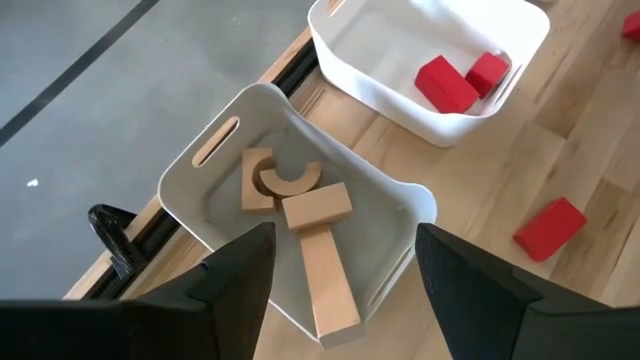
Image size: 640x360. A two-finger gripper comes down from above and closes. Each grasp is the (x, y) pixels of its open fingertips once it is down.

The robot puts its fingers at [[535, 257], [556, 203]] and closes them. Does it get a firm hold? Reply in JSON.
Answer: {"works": false, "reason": "too_narrow"}

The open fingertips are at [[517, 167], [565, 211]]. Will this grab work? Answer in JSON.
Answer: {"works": false, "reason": "finger_hits_object"}

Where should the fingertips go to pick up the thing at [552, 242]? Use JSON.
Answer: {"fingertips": [[525, 208], [568, 252]]}

